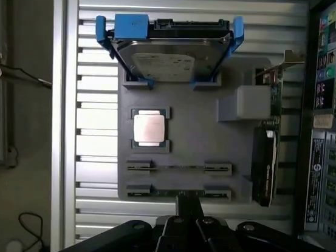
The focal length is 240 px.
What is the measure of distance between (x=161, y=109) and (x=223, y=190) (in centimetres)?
14.1

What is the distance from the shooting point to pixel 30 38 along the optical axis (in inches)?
46.80

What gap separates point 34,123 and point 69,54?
1.016 meters

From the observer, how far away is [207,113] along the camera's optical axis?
0.340 m

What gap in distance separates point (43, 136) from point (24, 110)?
0.534 ft

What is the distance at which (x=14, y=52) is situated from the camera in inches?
46.94

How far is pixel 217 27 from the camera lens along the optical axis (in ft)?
0.634

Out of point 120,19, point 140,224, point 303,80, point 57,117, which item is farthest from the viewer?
point 57,117

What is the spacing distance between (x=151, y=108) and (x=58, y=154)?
0.510 feet

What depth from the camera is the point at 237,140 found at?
339 millimetres

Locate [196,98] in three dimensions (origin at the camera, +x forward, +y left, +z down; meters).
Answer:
(0.341, -0.040, -0.039)

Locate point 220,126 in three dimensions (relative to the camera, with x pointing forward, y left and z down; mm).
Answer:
(340, -75, 1)

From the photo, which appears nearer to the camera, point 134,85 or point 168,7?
point 134,85

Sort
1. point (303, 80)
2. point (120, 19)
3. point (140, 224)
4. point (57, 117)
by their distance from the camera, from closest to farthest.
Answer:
1. point (140, 224)
2. point (120, 19)
3. point (303, 80)
4. point (57, 117)

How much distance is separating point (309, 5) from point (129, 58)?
26.5cm

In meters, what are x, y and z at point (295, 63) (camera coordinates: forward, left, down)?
(0.227, -0.121, -0.059)

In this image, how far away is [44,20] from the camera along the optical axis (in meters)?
1.186

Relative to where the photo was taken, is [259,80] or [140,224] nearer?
[140,224]

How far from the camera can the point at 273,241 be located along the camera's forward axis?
9.0 centimetres

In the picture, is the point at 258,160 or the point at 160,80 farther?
the point at 160,80

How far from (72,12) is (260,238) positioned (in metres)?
0.381

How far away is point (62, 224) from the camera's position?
0.361 metres

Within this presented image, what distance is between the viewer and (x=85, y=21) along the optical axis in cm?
35.9
